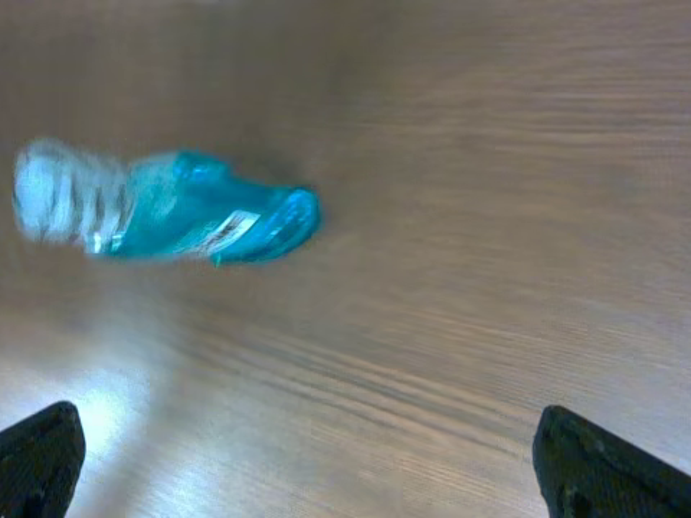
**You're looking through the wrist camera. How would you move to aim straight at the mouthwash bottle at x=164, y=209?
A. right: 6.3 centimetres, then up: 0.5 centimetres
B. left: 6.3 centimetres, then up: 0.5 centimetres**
B. left: 6.3 centimetres, then up: 0.5 centimetres

